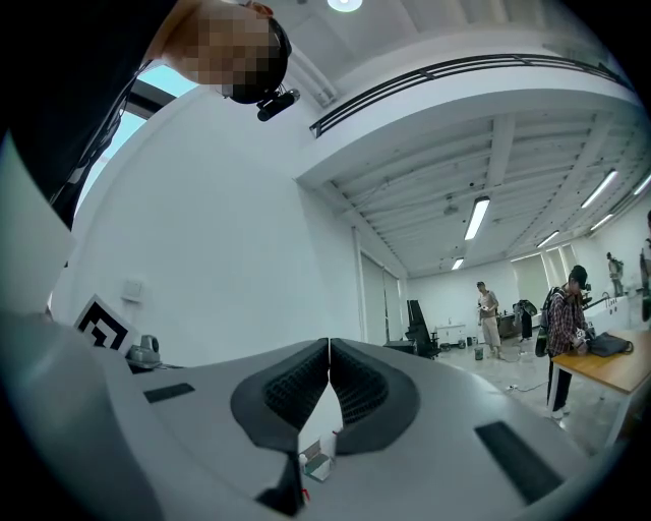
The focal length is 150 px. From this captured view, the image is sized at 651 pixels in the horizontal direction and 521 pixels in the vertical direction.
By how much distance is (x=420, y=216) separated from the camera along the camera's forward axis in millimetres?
2242

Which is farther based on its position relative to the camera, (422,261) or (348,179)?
(422,261)

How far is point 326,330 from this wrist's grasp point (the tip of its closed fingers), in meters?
1.254

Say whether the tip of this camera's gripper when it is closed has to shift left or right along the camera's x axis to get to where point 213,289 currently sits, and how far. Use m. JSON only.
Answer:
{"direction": "left", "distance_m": 0.561}

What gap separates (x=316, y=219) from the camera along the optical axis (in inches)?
58.44

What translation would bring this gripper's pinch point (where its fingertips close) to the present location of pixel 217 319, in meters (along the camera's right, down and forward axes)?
(-0.537, 0.210, 0.508)

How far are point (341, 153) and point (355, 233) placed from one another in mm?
1230

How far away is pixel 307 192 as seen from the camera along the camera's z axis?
144.1 centimetres

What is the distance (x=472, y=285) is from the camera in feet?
12.809

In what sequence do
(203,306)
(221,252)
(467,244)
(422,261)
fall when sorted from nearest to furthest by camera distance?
(203,306)
(221,252)
(467,244)
(422,261)

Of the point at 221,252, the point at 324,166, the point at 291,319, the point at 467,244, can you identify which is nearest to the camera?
the point at 221,252

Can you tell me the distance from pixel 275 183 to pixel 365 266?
7.308ft

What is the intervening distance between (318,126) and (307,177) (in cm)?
119.3

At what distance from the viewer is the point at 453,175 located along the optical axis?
1.401 metres

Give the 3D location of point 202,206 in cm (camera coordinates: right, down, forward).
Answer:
(-67.1, -30.5, 64.0)

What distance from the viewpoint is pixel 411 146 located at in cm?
117.3

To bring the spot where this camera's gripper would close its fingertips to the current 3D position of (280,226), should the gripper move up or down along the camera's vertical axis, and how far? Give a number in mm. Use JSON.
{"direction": "up", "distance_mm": 329}

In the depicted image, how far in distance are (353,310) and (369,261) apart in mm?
1654

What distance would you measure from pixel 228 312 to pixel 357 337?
1440mm

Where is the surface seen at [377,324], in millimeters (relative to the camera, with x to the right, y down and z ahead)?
(958, 1218, 2924)

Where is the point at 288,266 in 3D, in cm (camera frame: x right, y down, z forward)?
(-30.0, 1.4, 106.4)

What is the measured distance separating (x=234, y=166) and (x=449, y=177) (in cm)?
220.8

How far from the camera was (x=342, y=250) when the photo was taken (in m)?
1.797

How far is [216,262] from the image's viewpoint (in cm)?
66.9

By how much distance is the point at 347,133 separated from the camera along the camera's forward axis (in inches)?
40.62

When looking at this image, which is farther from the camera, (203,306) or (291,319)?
(291,319)

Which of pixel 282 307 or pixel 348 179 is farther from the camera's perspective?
pixel 348 179
